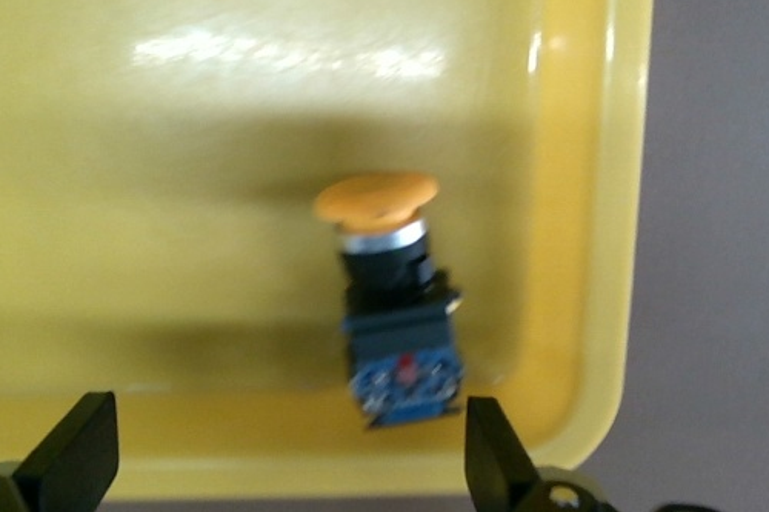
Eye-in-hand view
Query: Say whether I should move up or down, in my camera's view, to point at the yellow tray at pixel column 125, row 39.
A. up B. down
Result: A.
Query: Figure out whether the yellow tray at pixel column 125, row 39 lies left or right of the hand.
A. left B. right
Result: A.
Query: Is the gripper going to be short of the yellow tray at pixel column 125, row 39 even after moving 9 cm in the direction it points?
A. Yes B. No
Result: B.
